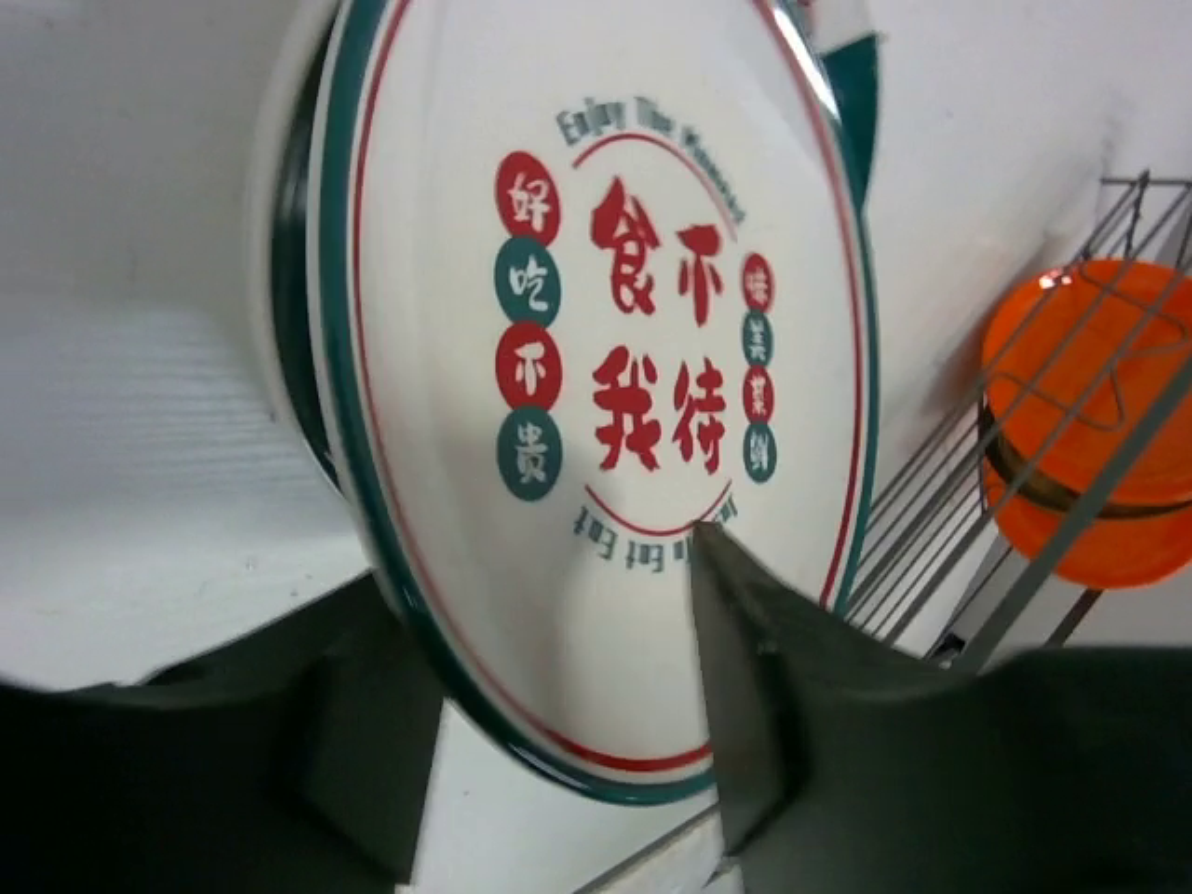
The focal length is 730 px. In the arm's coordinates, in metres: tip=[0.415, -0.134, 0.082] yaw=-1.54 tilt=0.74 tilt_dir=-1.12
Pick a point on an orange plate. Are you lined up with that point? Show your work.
Orange plate: at (1161, 475)
Spot straight below the gripper: (572, 537)
Error right in the picture ≈ 0.360 m
Error up in the picture ≈ -0.131 m (as if seen from straight overhead; perspective puts the point's pixel above the landing spot)
Picture right, in the arm's axes = (cos(yaw), sin(yaw)) = (cos(-1.54), sin(-1.54)) = (0.031, -1.000)
Picture up, in the arm's axes = (-sin(yaw), cos(yaw)) = (1.000, 0.031)
Move = error right · picture right + error up · picture up = 0.360 · (0.031, -1.000) + (-0.131) · (1.000, 0.031) = (-0.120, -0.364) m
Target = tip + move = (0.415, -0.134) + (-0.120, -0.364) = (0.295, -0.498) m
Length of the move = √((-0.120)² + (-0.364)²) = 0.383 m
Lined up (within 0.02 m)? 0.383 ≥ 0.02, so no
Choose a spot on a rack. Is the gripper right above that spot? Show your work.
Rack: at (904, 550)
Spot straight below the gripper: (572, 537)
Error right in the picture ≈ 0.357 m
Error up in the picture ≈ -0.263 m
Picture right, in the arm's axes = (cos(yaw), sin(yaw)) = (cos(-1.54), sin(-1.54)) = (0.031, -1.000)
Picture up, in the arm's axes = (-sin(yaw), cos(yaw)) = (1.000, 0.031)
Move = error right · picture right + error up · picture up = 0.357 · (0.031, -1.000) + (-0.263) · (1.000, 0.031) = (-0.252, -0.365) m
Target = tip + move = (0.415, -0.134) + (-0.252, -0.365) = (0.163, -0.499) m
Length of the move = √((-0.252)² + (-0.365)²) = 0.444 m
Lined up (within 0.02 m)? 0.444 ≥ 0.02, so no
